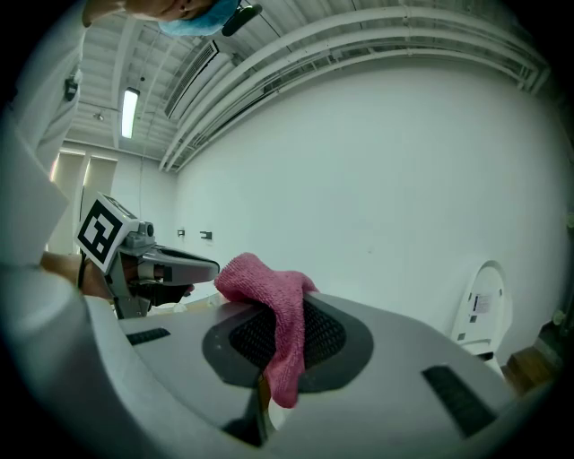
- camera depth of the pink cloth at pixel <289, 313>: 0.079 m
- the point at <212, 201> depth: 1.683 m
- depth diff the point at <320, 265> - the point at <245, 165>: -0.480 m
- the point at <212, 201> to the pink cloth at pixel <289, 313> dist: 1.955 m
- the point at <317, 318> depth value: 0.076 m
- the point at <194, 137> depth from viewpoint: 1.806 m
